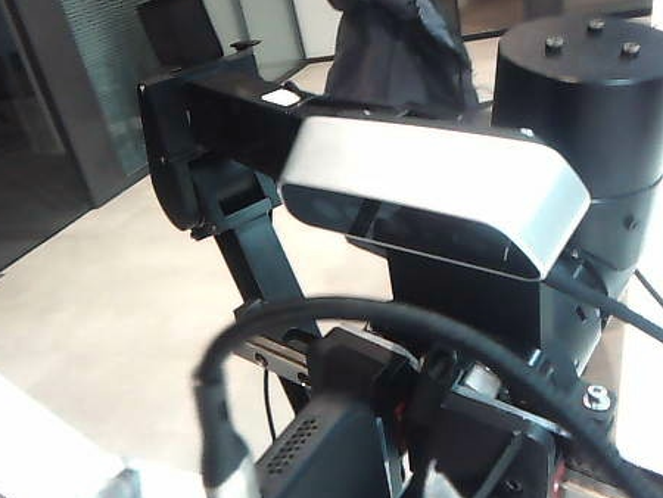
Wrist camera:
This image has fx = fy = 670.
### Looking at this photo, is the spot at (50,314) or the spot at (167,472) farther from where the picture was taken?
the spot at (50,314)

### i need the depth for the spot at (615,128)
0.209 m

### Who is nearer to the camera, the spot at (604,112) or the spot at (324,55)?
the spot at (604,112)

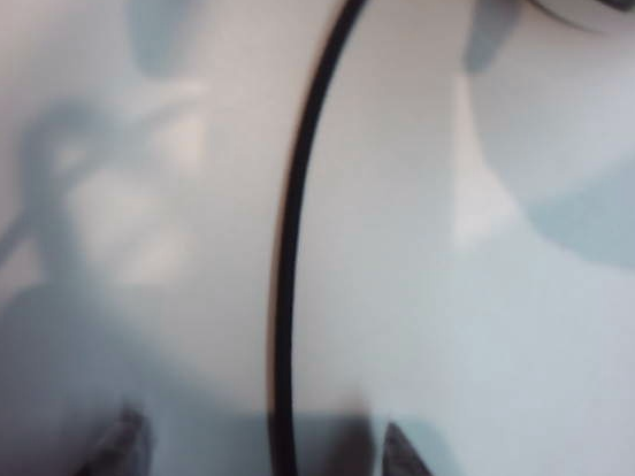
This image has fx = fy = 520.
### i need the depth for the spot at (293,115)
0.113 m

